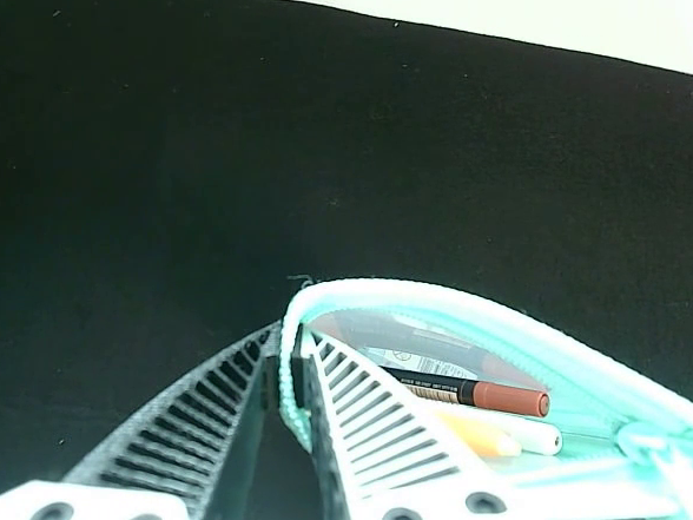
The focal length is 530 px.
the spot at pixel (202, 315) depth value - 28.6 centimeters
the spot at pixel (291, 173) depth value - 30.6 centimeters
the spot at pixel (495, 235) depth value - 31.4 centimeters
